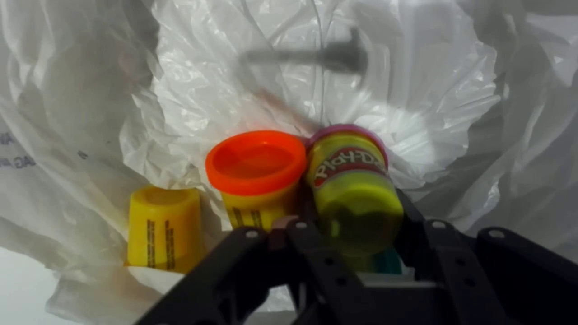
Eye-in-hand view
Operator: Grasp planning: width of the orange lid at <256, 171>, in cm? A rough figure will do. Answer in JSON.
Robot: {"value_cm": 5}
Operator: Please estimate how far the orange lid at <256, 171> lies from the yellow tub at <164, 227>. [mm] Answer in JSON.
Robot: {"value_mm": 62}
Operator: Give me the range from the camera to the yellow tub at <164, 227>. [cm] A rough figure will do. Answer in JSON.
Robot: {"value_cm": 18}
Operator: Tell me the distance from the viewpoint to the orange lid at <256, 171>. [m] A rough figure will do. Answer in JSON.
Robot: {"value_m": 0.16}
